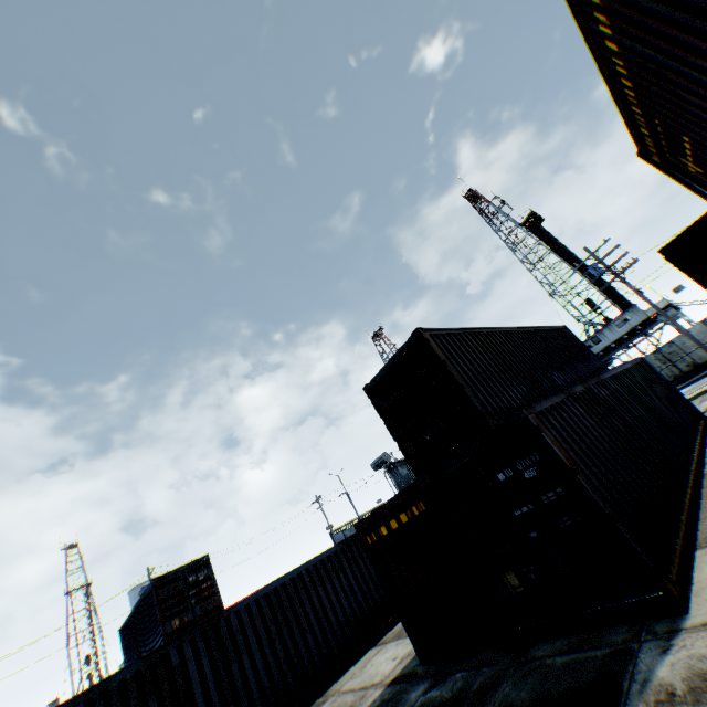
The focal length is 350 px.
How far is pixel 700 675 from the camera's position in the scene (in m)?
3.39

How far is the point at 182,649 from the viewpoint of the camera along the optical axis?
28.3ft

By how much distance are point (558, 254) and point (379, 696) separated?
162 ft

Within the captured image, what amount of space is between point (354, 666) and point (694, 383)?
31.9 meters

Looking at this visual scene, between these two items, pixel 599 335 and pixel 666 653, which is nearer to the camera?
pixel 666 653

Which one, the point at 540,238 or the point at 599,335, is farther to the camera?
the point at 540,238

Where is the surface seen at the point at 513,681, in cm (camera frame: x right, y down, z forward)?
(228, 468, 505)

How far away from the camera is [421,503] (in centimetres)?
715

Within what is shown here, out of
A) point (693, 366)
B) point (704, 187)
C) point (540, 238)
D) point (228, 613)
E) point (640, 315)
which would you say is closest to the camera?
point (704, 187)

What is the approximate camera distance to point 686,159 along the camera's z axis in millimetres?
5762

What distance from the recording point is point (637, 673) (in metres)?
3.87

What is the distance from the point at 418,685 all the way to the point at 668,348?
37.0 m

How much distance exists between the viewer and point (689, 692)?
330 cm

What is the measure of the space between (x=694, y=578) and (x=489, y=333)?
7.52 metres

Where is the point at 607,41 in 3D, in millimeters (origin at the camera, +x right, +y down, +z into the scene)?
(2914, -3586, 4062)

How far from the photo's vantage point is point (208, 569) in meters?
17.6

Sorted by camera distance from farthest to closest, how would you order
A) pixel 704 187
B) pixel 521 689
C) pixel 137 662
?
pixel 137 662 → pixel 704 187 → pixel 521 689

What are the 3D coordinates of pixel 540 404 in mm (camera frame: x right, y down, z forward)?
(3253, 892, 6141)

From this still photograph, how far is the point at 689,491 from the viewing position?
283 inches

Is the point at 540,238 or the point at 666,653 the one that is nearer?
the point at 666,653

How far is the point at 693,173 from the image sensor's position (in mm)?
6148

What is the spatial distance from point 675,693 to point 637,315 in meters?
41.6

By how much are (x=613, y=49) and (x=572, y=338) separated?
14.7 m
